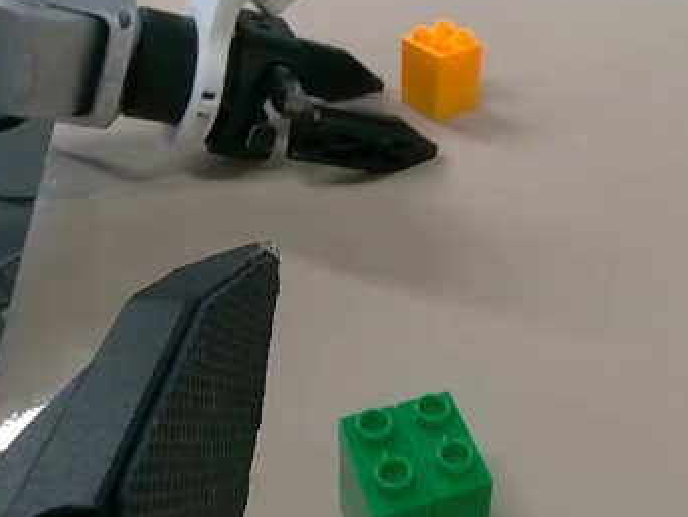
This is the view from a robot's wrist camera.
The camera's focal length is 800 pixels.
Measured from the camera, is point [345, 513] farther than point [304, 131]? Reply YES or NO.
NO.

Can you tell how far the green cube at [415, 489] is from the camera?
18.8 cm.

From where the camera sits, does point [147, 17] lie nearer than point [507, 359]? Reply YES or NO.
NO.

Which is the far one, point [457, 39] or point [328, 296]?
Point [457, 39].

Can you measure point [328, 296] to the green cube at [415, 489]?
11.5 cm.

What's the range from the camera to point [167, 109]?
33.9 cm.

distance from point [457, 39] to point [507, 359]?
19.1 cm.

